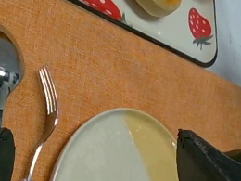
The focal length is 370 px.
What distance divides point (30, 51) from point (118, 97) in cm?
11.1

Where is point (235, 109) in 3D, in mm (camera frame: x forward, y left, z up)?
(531, -166, -27)

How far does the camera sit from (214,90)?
0.51 meters

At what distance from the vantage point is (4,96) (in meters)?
0.29

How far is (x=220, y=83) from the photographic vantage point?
52.1cm

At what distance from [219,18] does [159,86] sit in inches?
9.63

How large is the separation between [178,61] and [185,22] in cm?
9.5

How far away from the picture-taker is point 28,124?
12.18 inches

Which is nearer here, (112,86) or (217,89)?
(112,86)

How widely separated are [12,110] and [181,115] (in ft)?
0.76

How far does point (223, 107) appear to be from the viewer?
517 millimetres

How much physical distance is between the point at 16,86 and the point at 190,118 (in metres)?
0.25

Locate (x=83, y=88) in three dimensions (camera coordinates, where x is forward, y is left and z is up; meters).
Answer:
(0.363, 0.037, 0.002)

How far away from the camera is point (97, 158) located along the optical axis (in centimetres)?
35.1

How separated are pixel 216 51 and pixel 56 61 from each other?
0.952ft

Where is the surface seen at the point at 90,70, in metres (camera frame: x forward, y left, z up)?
(0.372, 0.031, 0.021)

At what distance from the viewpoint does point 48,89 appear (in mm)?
323

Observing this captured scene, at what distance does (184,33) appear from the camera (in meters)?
0.53

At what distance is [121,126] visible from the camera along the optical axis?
38.3 centimetres

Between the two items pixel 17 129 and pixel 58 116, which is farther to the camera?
pixel 58 116

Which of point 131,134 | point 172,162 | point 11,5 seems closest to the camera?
point 11,5

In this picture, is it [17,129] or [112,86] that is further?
[112,86]

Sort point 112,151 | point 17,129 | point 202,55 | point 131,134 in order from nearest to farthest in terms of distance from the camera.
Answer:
point 17,129 → point 112,151 → point 131,134 → point 202,55
